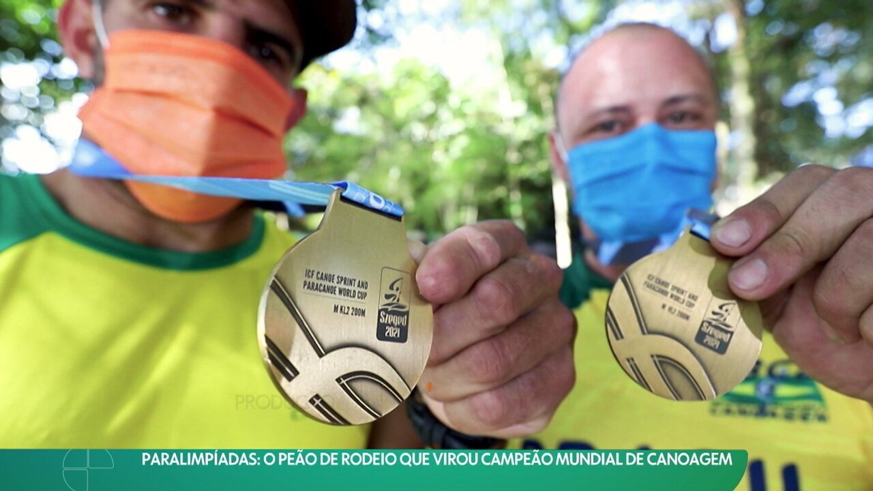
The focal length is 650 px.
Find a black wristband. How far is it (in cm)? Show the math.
Location: (442, 431)
Endpoints: (406, 412), (495, 447)
Apparent span = √((495 − 406)² + (447 − 412)²) = 96 px
Actual span ≈ 5.6 cm
Depth = focal length × actual span ÷ apparent span = 650 × 5.6 ÷ 96 = 37.9 cm
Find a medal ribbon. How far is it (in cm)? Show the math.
Location: (234, 186)
Endpoints: (71, 162), (402, 207)
Apparent span = √((402 − 71)² + (207 − 162)²) = 334 px
Actual span ≈ 16.5 cm
Depth = focal length × actual span ÷ apparent span = 650 × 16.5 ÷ 334 = 32.1 cm
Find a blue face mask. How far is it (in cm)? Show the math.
Location: (642, 183)
Endpoints: (573, 204), (714, 158)
Apparent span = √((714 − 573)² + (204 − 158)²) = 148 px
Actual span ≈ 12.5 cm
Depth = focal length × actual span ÷ apparent span = 650 × 12.5 ÷ 148 = 54.9 cm
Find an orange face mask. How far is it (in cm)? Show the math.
Location: (187, 118)
Endpoints: (105, 81), (284, 161)
Apparent span = √((284 − 105)² + (161 − 81)²) = 196 px
Actual span ≈ 14.0 cm
Depth = focal length × actual span ÷ apparent span = 650 × 14.0 ÷ 196 = 46.4 cm
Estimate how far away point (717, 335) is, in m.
0.30
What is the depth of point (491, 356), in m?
0.32
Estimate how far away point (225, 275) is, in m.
0.48
